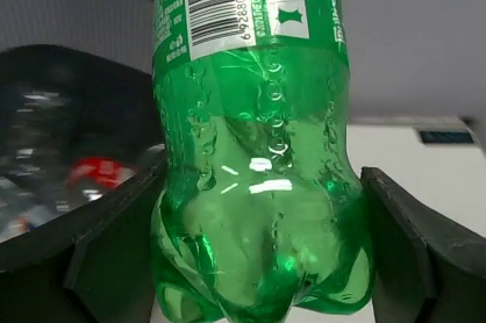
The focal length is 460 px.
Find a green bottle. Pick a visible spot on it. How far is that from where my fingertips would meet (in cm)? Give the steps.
Where the fingertips would meet: at (265, 176), depth ≈ 14.9 cm
Green bottle: at (261, 222), depth ≈ 10.4 cm
Forward = object depth − fingertip depth = 10.4 − 14.9 = -4.5 cm
Right of the fingertips ≈ 0.1 cm
Down from the fingertips ≈ 0.5 cm
Distance = √(forward² + right² + down²) = √((-4.5)² + 0.1² + 0.5²) = 4.5 cm
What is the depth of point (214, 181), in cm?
10.9
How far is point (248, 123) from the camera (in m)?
0.11
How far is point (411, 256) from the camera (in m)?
0.09
